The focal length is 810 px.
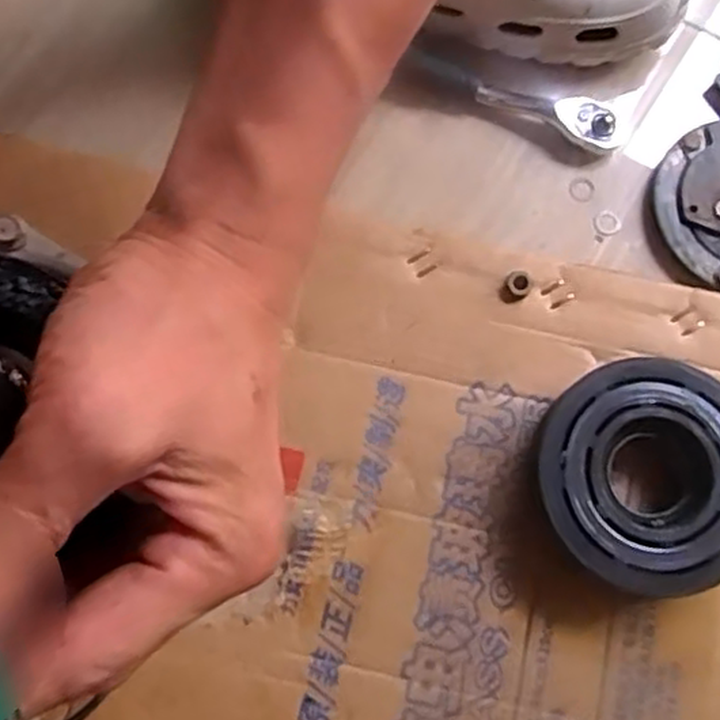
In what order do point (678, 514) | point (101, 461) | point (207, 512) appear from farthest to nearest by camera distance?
point (678, 514)
point (207, 512)
point (101, 461)

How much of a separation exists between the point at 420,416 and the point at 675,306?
143 millimetres

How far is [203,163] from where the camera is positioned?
0.206 m

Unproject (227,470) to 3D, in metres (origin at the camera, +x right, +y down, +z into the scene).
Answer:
(-0.031, 0.026, 0.195)

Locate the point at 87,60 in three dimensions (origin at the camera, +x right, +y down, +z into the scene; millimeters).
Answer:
(-152, -168, 450)

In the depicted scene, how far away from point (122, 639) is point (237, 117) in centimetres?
12.6

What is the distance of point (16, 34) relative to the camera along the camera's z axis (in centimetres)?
45.5

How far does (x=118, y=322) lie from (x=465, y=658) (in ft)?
0.852

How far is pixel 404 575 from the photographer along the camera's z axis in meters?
0.384

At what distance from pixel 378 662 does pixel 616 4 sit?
347 millimetres

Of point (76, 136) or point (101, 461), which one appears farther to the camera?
point (76, 136)

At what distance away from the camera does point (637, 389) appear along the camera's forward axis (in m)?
0.363

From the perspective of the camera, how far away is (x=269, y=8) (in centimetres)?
19.9

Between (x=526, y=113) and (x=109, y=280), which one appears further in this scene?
(x=526, y=113)

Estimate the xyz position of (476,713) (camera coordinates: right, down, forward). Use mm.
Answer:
(52, 157, 370)

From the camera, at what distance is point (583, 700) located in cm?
36.9

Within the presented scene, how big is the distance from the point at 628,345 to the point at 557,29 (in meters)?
0.172

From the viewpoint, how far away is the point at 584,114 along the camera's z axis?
0.428 meters

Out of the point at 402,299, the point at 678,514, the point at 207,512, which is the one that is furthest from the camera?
the point at 402,299

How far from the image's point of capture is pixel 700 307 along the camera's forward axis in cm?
40.6

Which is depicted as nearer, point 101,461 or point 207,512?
point 101,461

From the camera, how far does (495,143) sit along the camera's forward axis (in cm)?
44.5

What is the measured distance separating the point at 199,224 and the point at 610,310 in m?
0.263
